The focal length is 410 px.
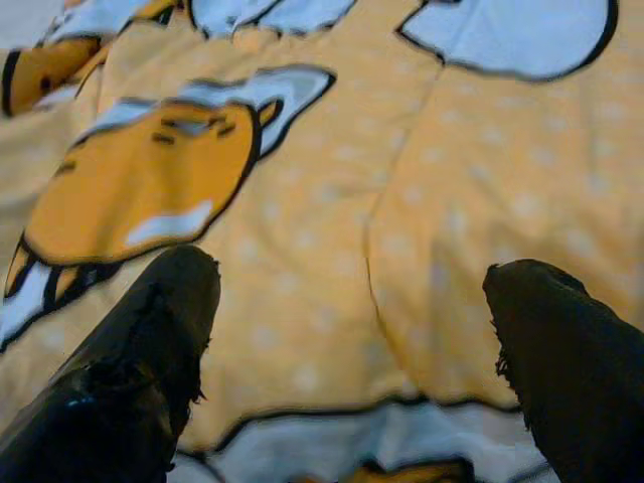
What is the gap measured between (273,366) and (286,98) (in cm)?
16.6

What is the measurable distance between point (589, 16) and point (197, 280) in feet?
0.902

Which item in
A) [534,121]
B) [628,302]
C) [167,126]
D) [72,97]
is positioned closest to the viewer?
[628,302]

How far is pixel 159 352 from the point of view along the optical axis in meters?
0.069

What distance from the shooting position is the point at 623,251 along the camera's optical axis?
0.155m

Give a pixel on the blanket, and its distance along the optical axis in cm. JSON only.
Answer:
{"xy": [353, 253], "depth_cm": 17.9}

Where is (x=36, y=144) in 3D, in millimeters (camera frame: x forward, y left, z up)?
(282, 199, 66)

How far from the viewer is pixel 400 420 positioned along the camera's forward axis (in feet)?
0.566

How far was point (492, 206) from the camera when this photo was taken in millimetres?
172

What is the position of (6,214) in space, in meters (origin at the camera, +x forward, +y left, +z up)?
(0.242, 0.189, 0.014)

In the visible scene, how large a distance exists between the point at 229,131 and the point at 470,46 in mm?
155

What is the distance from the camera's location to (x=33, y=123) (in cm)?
29.8

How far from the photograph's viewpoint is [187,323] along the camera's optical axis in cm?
7.9

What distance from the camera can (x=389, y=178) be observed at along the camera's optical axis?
19.7cm

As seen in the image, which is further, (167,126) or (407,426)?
(167,126)

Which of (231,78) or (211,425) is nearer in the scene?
(211,425)

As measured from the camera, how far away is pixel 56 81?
328 mm

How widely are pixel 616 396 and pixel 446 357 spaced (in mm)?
105
